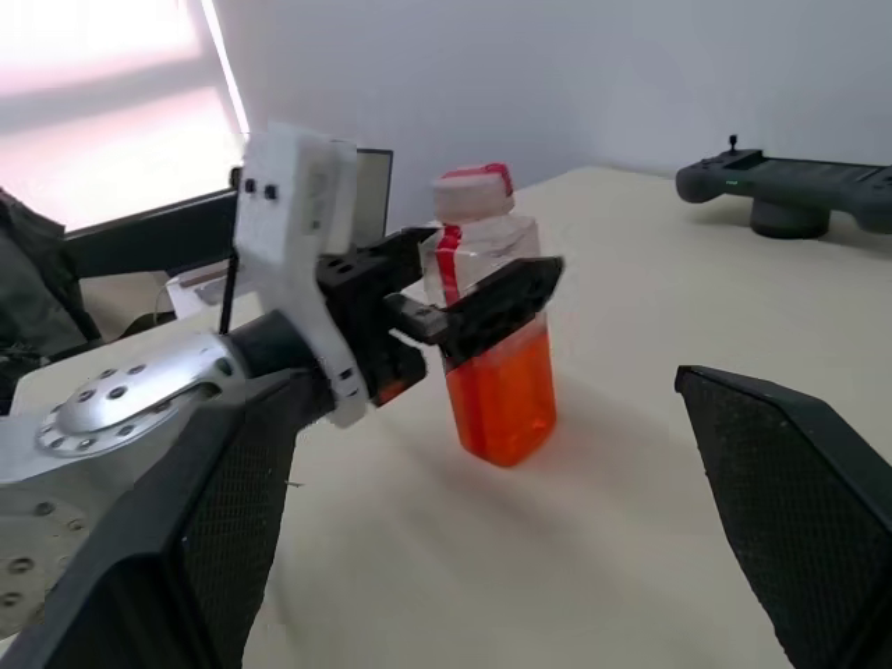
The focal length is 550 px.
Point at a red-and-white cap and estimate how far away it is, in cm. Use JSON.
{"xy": [468, 194], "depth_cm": 26.1}
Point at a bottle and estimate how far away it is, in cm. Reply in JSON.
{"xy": [503, 389], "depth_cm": 28.9}
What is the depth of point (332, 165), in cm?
19.2
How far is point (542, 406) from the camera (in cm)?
31.8
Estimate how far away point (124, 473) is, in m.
0.188
